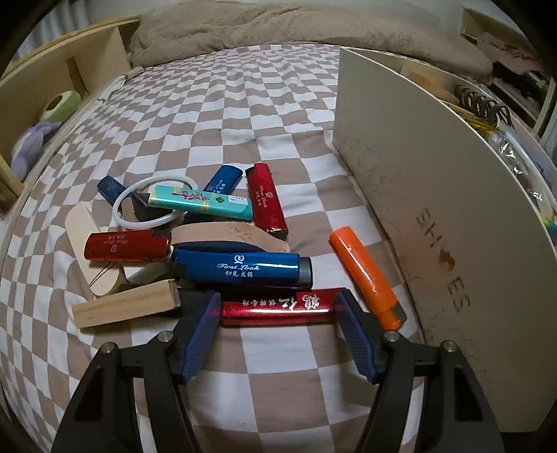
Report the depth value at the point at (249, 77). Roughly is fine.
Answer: Maybe 351 mm.
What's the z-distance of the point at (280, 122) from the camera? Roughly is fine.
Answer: Roughly 249 mm.
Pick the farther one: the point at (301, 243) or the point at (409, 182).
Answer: I think the point at (301, 243).
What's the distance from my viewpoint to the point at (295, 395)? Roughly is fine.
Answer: 98 mm, roughly.
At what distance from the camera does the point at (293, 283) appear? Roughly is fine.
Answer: About 123 mm.
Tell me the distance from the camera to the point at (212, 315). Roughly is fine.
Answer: Roughly 101 mm.
